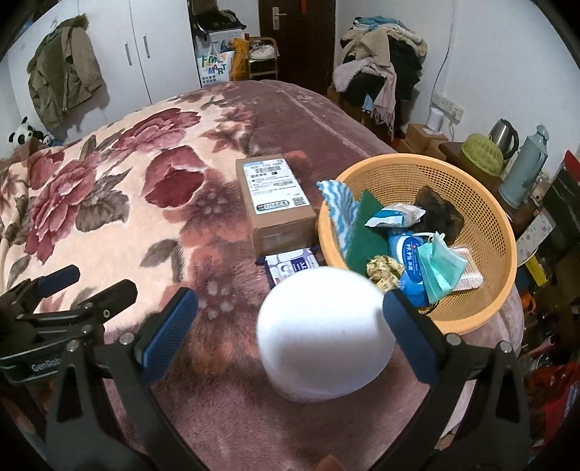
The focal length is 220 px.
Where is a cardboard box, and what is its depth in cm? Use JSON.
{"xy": [277, 203], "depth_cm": 30.3}
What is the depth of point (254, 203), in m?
0.301
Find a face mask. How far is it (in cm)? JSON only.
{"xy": [440, 266], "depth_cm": 20.6}
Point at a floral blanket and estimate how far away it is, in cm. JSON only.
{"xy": [108, 203], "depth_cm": 42.8}
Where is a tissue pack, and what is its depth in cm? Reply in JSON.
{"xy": [290, 266], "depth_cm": 29.9}
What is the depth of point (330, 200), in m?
0.260
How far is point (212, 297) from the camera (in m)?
0.283
